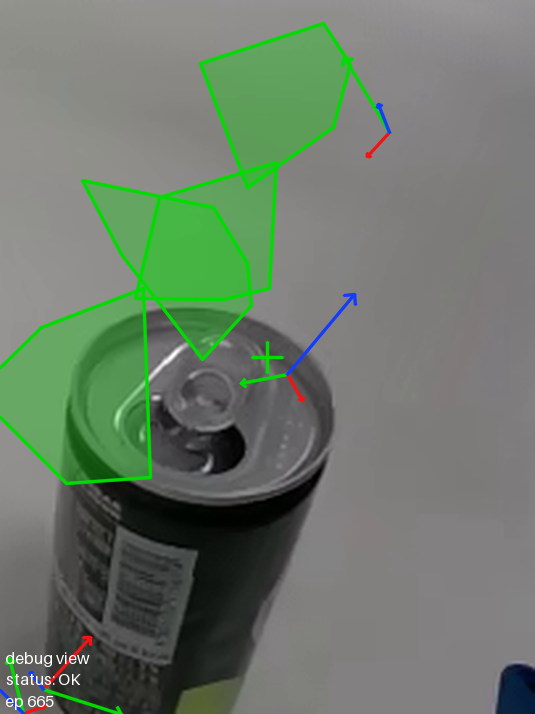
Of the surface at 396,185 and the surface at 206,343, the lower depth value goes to the surface at 206,343.
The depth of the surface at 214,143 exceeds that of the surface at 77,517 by 26.2cm.
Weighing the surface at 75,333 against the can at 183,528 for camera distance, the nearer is the can at 183,528.
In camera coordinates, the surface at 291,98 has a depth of 50.7cm.
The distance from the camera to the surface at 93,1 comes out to 55.2cm.
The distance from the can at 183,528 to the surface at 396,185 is 30.2cm.
